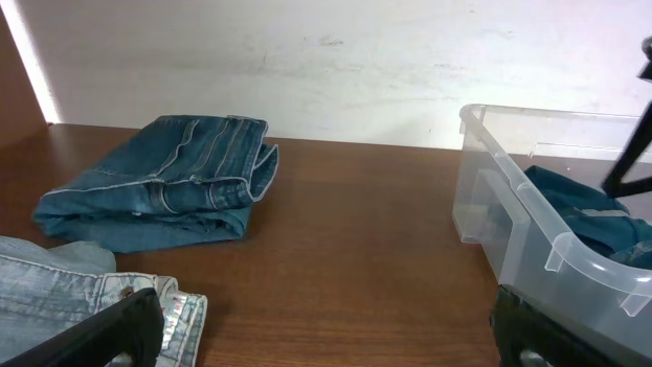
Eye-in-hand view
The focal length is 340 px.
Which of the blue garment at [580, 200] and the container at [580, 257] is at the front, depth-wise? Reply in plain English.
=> Between the blue garment at [580, 200] and the container at [580, 257], the one that comes first in depth is the container.
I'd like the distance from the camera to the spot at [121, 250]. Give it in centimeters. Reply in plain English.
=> The z-distance from the camera to the spot at [121, 250] is 35.2 cm.
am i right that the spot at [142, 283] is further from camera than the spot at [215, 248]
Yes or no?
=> no
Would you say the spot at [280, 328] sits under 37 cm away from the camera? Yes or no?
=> yes
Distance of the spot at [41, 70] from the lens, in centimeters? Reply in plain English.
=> The spot at [41, 70] is at a depth of 60.9 cm.
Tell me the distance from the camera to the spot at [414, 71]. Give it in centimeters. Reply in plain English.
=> The camera depth at the spot at [414, 71] is 55.7 cm.
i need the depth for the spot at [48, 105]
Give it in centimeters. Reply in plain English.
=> The z-distance from the camera to the spot at [48, 105] is 63.8 cm.
